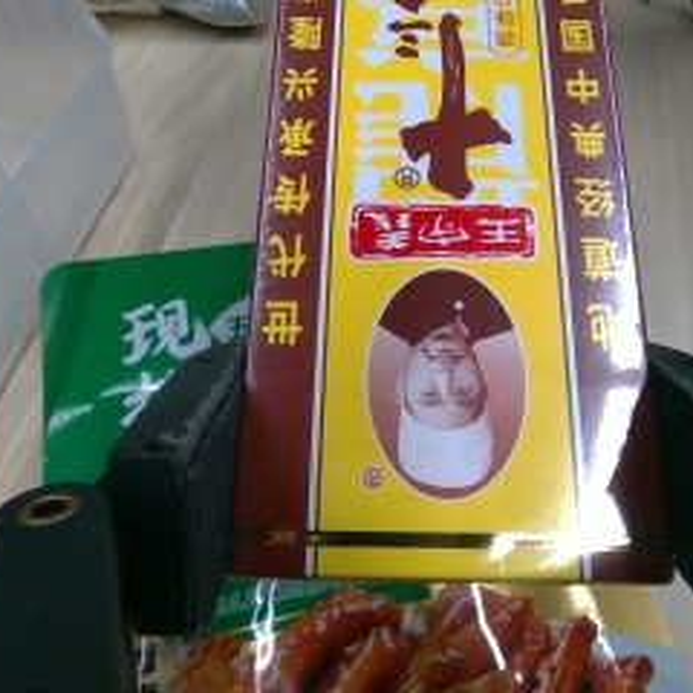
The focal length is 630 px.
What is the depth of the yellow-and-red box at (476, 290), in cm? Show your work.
True size ≈ 5.3 cm
Edge pixels: (255, 290), (636, 290)
Apparent size = 636 − 255 = 381 px
Distance from the camera = focal length × true size ÷ apparent size = 630 × 5.3 ÷ 381 = 8.8 cm
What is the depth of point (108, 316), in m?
0.21
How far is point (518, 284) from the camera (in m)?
0.09
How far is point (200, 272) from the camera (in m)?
0.22
